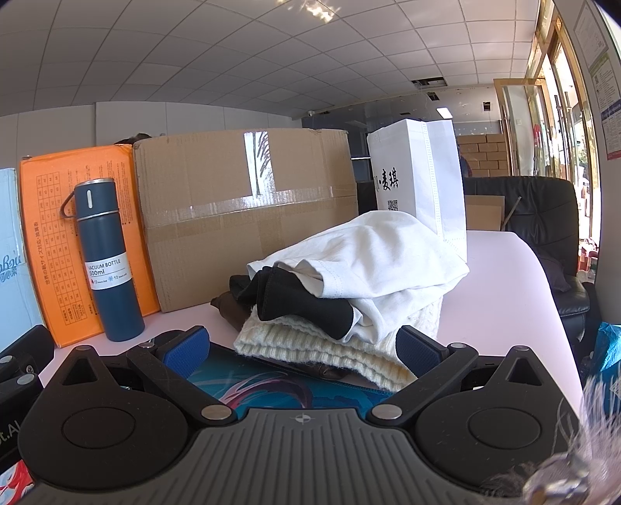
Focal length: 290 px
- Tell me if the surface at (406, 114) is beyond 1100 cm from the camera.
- no
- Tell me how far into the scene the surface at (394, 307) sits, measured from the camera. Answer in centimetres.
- roughly 24.6 cm
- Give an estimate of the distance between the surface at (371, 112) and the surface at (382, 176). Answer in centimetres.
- roughly 571.5 cm
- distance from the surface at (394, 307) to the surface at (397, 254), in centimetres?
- roughly 6.6 cm
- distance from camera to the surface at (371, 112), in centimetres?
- roughly 534.4 cm
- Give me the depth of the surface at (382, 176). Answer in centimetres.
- roughly 57.2 cm
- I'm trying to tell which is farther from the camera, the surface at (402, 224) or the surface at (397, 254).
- the surface at (402, 224)
